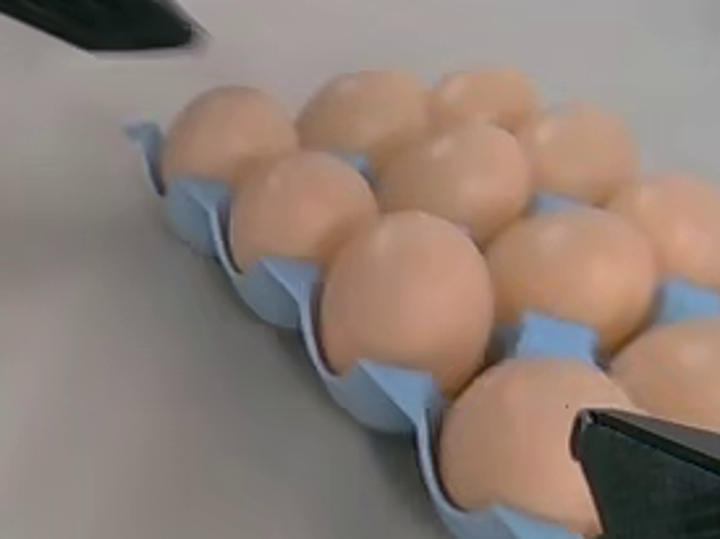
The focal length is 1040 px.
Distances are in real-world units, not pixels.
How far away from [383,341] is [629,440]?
0.141 meters

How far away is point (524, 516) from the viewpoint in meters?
0.212

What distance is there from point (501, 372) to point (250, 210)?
8.5 centimetres

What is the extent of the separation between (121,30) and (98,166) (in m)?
0.096

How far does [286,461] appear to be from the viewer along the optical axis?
0.257 m

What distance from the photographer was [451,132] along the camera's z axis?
310mm

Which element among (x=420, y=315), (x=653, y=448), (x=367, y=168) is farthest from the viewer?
(x=367, y=168)

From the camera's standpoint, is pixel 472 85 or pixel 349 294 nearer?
pixel 349 294

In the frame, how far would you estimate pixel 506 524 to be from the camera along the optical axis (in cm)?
20.9

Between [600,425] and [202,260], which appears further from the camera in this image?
[202,260]

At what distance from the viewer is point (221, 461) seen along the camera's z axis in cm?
25.1

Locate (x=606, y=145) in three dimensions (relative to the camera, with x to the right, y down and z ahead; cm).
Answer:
(7.3, -3.7, 33.7)

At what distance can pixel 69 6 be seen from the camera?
0.270 metres

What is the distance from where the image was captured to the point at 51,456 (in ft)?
0.779

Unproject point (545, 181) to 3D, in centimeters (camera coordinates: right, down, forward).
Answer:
(5.4, -2.6, 32.7)

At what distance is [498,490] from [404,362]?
0.129 ft

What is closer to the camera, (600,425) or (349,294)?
(600,425)

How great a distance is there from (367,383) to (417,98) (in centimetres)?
13.6

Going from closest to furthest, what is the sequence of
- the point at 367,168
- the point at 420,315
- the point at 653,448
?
the point at 653,448, the point at 420,315, the point at 367,168

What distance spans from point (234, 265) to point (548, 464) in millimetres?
110

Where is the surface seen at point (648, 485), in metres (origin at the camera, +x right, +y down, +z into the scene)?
(0.025, 0.019, 0.096)

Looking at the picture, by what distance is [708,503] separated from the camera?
0.085m

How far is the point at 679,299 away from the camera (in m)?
0.279
